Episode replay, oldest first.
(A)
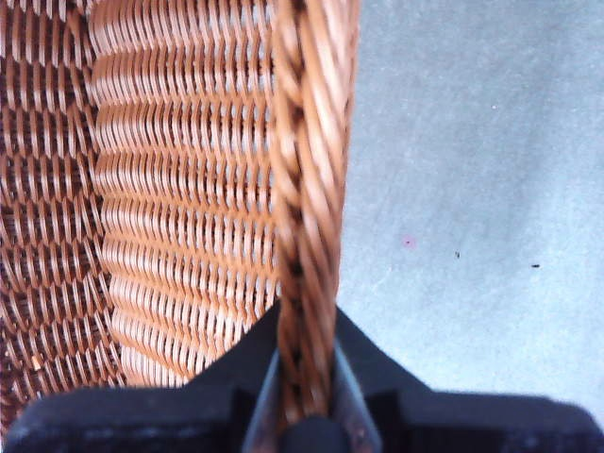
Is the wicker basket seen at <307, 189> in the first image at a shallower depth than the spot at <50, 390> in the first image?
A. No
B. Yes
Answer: B
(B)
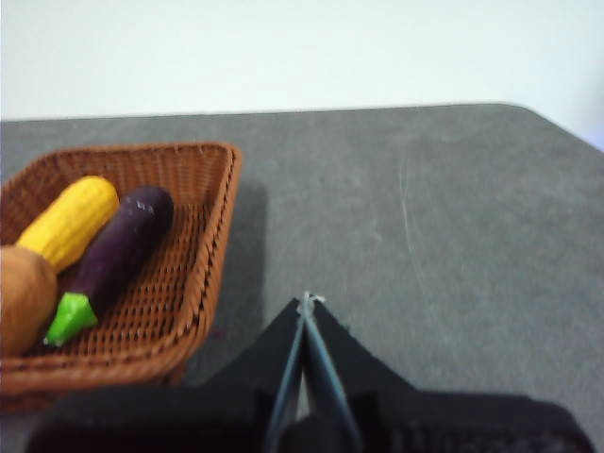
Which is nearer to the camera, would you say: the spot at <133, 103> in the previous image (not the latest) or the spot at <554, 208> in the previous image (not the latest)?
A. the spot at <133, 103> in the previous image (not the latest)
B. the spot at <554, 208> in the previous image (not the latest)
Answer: A
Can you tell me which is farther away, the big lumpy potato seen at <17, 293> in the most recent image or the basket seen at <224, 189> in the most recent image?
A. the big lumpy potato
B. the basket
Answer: B
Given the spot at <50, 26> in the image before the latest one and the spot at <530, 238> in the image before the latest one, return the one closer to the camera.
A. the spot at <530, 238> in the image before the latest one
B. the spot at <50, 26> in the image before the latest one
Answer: B
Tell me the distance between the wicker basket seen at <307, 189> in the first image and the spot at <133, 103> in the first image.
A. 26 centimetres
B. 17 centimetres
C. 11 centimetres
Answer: B
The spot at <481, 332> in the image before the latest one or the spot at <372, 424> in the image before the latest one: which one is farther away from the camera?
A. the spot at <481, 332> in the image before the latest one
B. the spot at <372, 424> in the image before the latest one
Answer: A
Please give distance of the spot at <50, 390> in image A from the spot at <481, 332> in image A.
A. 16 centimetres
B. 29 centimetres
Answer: B
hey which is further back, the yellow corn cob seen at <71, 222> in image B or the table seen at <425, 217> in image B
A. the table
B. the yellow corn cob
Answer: A
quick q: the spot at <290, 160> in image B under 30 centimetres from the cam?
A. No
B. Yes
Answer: A
